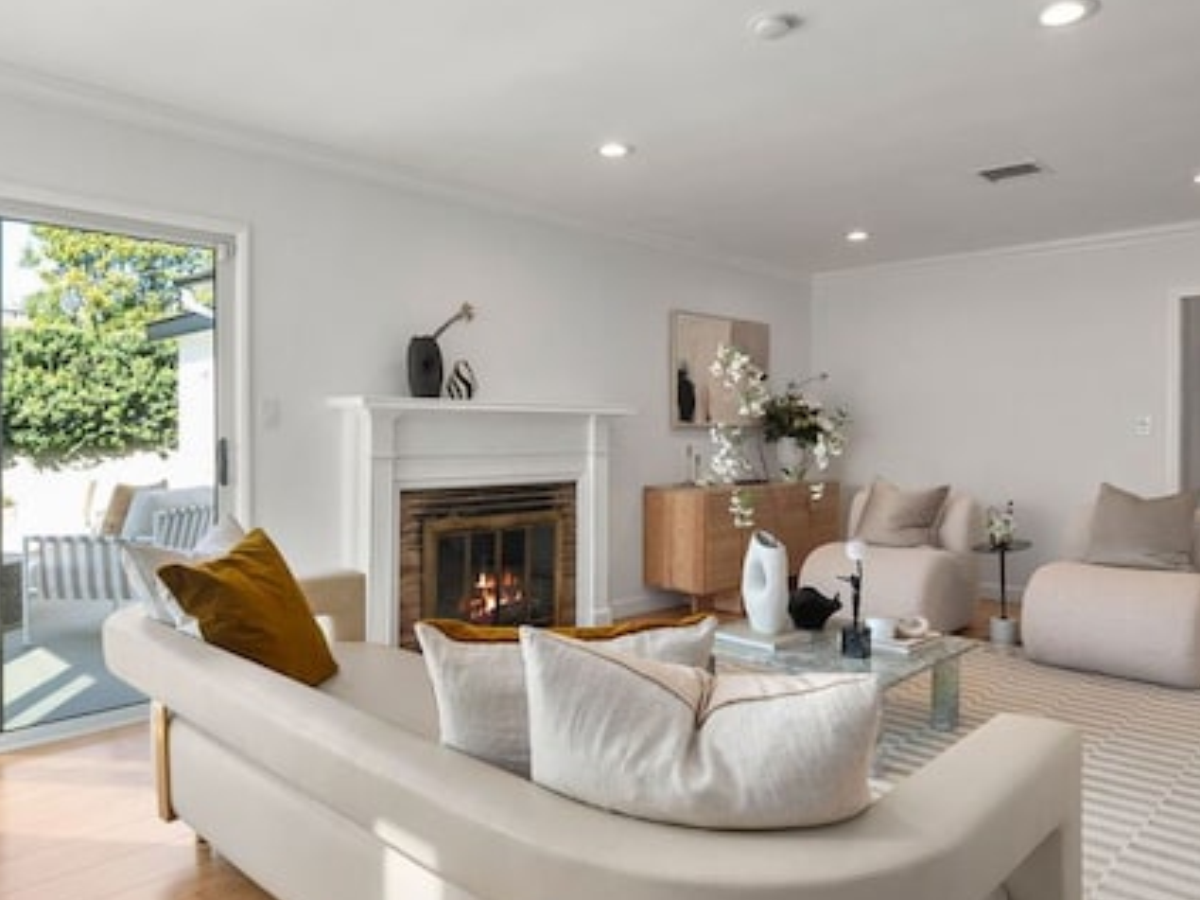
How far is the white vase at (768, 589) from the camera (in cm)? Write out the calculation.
Edges: (764, 530), (766, 636)
Actual size ≈ 39.3 cm
Size in pixels = √((766 - 764)² + (636 - 530)²) = 106 px
Focal length ≈ 890 px
Distance = focal length × actual size / size in pixels = 890 × 39.3 / 106 = 330.0 cm
